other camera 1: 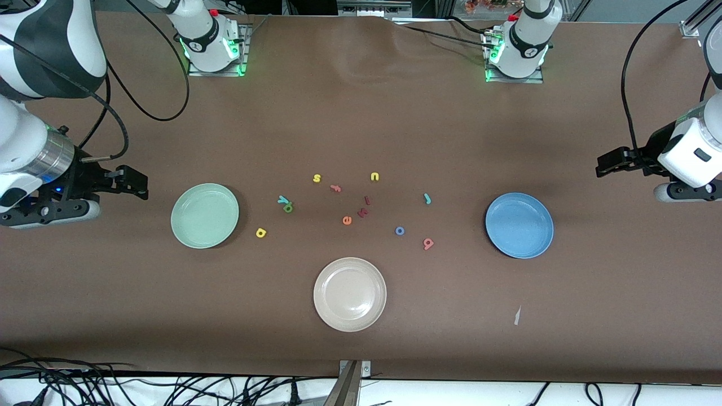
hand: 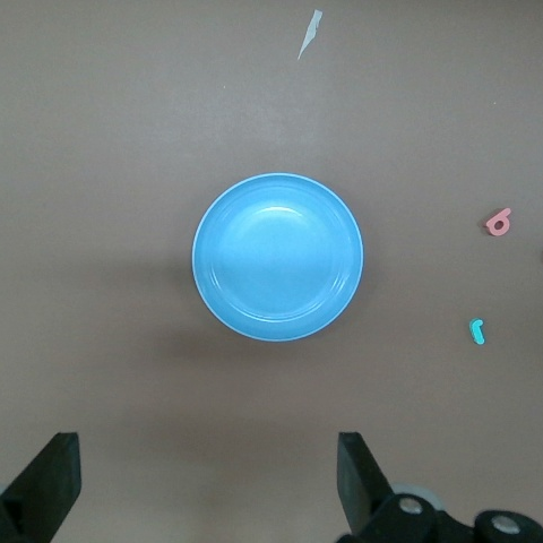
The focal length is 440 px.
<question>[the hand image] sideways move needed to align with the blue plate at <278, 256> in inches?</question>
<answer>Right: 2.3 inches</answer>
